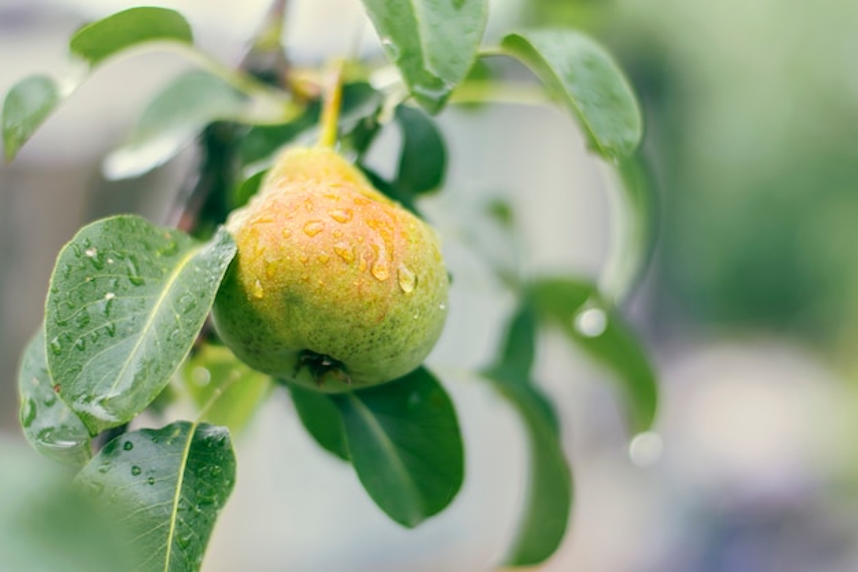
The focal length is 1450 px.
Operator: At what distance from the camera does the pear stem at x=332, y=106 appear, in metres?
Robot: 0.469m
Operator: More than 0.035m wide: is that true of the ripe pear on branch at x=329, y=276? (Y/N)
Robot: Y
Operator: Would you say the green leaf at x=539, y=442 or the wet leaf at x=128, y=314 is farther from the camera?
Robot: the green leaf
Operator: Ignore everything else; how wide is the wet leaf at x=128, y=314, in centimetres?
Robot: 4.0cm
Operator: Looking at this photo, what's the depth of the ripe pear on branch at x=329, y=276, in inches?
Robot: 15.2in
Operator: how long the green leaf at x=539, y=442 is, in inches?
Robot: 3.7in
